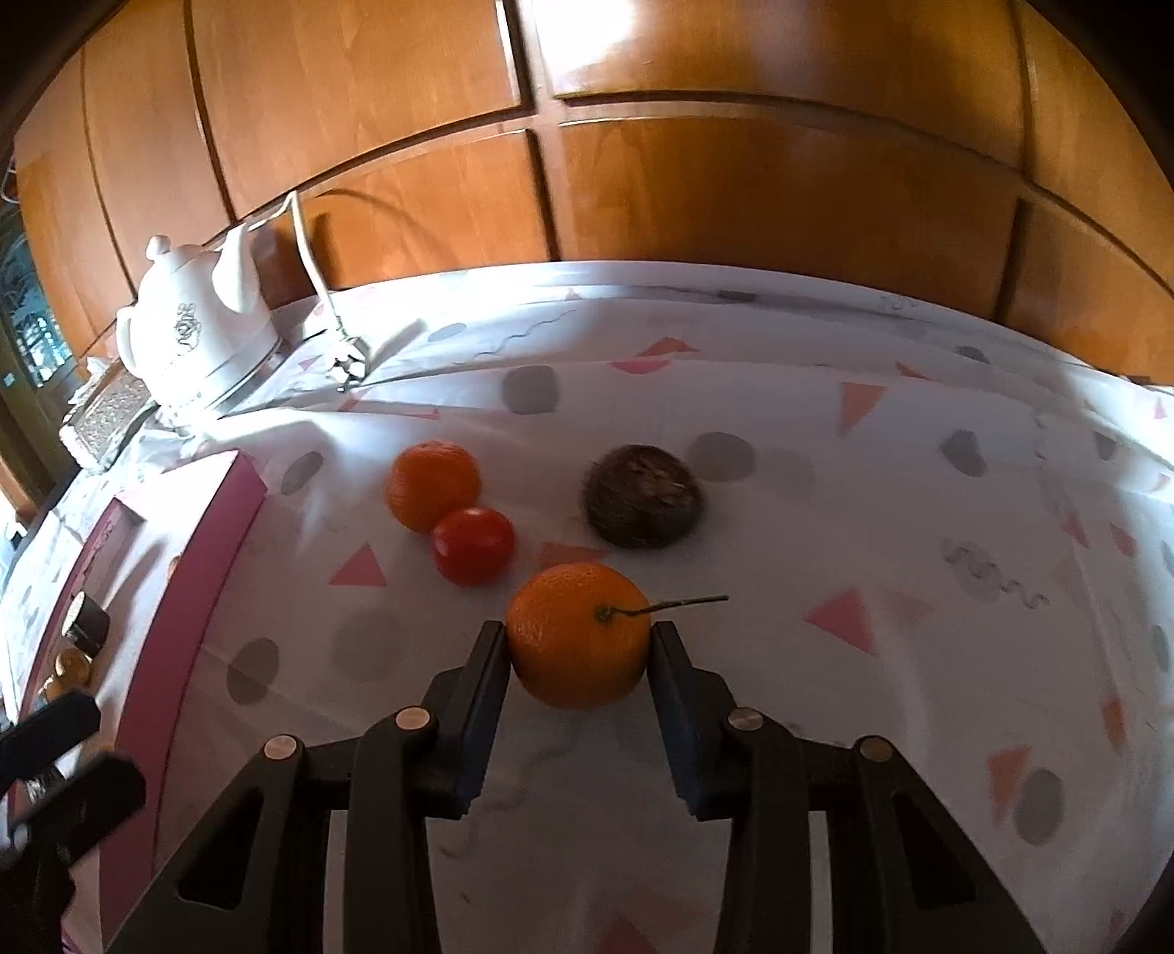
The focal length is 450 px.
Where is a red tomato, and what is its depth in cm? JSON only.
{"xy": [470, 541], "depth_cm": 14.9}
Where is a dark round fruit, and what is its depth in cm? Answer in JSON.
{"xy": [642, 498], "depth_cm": 15.7}
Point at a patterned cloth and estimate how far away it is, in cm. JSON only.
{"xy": [935, 534], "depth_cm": 14.7}
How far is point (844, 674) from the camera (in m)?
0.122
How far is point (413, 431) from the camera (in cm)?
21.8
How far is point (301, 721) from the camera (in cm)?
12.6
